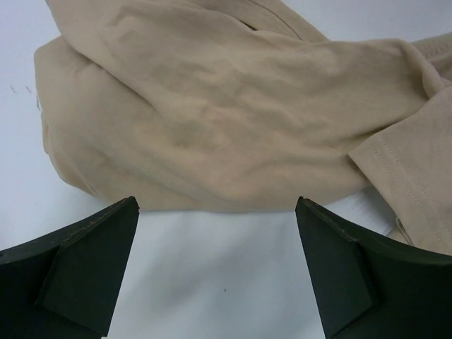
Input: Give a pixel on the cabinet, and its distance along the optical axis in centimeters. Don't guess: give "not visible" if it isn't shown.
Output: not visible
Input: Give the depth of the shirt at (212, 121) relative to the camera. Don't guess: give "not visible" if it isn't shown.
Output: approx. 20.1 cm
